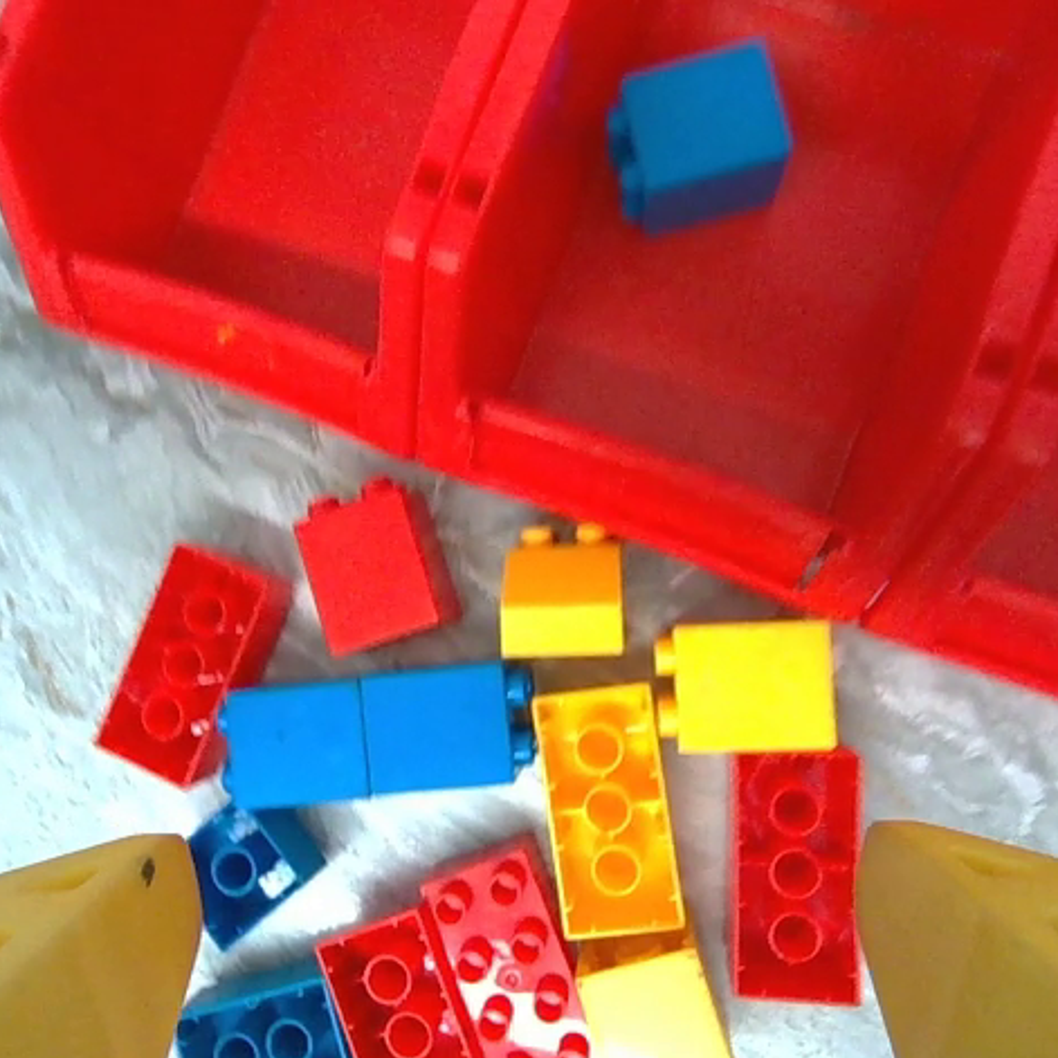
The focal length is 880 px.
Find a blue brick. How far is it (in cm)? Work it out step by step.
Pixel: (701, 140)
Opposite edges: (614, 161), (784, 116)
Size in the image = √((784 − 614)² + (161 − 116)²) = 176 px
True size ≈ 4.7 cm
Depth = focal length × true size ÷ size in the image = 880 × 4.7 ÷ 176 = 23.5 cm
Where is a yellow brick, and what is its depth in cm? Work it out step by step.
Pixel: (751, 679)
Opposite edges: (673, 690), (832, 684)
Size in the image = √((832 − 673)² + (690 − 684)²) = 159 px
True size ≈ 3.9 cm
Depth = focal length × true size ÷ size in the image = 880 × 3.9 ÷ 159 = 21.6 cm
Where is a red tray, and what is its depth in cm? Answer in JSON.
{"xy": [342, 207], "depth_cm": 27.2}
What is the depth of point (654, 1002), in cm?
21.7
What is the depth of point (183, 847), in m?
0.09
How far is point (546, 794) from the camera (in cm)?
23.2
